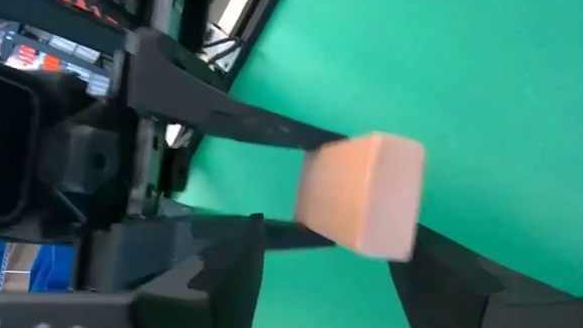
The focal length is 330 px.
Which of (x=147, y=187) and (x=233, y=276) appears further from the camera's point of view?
(x=147, y=187)

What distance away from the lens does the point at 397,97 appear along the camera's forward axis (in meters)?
0.318

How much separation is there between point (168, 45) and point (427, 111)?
0.241 m

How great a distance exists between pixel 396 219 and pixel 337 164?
0.084 feet

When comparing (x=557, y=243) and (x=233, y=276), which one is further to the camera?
(x=557, y=243)

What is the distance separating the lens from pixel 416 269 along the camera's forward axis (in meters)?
0.082

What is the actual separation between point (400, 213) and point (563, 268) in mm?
200

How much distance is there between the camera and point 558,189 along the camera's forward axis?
211mm

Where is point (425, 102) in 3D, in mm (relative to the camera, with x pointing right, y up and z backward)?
(122, 55, -295)

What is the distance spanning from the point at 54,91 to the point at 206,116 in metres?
0.052

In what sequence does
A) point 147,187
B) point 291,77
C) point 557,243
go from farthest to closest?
point 291,77 > point 557,243 > point 147,187

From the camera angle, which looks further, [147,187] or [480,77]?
[480,77]

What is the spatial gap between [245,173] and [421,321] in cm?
40.0

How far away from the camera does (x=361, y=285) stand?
0.965ft

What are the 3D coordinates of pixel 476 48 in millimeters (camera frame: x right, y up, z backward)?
(156, 98, -275)

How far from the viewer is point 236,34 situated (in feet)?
1.856

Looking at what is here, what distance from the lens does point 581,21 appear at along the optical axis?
227 millimetres

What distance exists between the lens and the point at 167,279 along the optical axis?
6.2cm

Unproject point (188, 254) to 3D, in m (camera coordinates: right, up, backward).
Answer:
(-0.035, -0.031, -0.110)

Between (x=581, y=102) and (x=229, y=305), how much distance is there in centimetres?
26.2

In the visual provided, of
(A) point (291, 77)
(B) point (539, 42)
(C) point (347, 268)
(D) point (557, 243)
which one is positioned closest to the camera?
(D) point (557, 243)

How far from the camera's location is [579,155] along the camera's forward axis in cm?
20.8

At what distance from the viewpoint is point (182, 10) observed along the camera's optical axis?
0.155m
